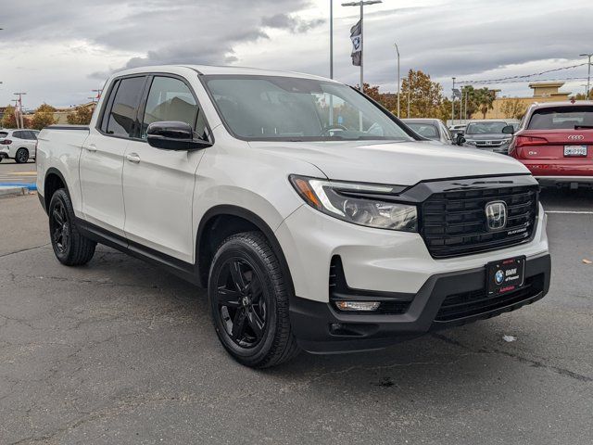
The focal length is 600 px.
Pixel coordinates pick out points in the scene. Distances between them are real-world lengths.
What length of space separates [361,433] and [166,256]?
2015mm

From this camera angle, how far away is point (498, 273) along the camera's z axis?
320 cm

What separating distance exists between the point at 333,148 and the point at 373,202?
65 centimetres

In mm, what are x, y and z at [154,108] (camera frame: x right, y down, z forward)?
(-1104, -888, 4652)

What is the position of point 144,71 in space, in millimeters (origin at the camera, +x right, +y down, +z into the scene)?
(-1261, -1245, 4957)

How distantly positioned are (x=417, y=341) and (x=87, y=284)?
3128mm

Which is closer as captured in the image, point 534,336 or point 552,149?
point 534,336

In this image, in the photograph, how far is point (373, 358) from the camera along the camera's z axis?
3.76 m

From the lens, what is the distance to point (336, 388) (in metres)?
3.34

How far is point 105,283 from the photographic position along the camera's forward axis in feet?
18.2

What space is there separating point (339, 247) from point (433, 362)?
1.22 metres

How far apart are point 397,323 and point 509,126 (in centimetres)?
979

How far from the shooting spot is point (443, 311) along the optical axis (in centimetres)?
309

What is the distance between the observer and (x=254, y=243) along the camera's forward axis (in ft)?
11.1

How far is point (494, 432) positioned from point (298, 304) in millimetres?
1123

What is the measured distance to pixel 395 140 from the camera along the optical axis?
14.1ft

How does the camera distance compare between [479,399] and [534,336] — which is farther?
[534,336]

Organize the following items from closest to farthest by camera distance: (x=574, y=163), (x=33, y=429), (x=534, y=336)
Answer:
(x=33, y=429), (x=534, y=336), (x=574, y=163)

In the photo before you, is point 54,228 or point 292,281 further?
point 54,228

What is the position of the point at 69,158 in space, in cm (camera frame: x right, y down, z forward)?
(-213, -59, 561)

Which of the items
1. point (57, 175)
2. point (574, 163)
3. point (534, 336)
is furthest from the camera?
point (574, 163)

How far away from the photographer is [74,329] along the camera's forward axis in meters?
4.31

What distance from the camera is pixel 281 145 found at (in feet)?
11.9
